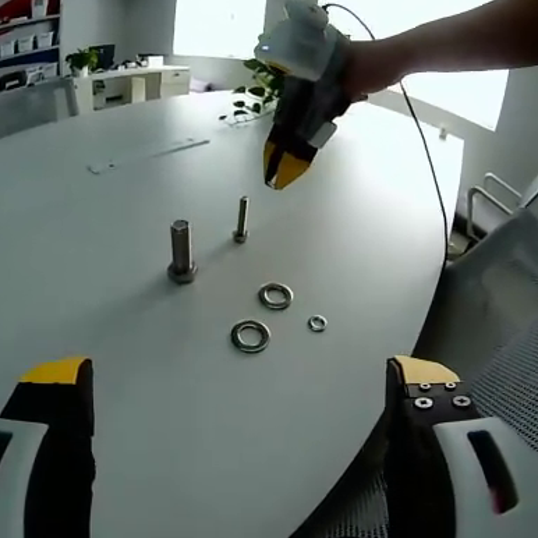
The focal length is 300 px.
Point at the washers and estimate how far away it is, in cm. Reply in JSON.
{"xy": [250, 336], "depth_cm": 26.0}
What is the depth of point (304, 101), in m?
0.292
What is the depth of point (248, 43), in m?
3.385
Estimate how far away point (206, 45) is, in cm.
384.6
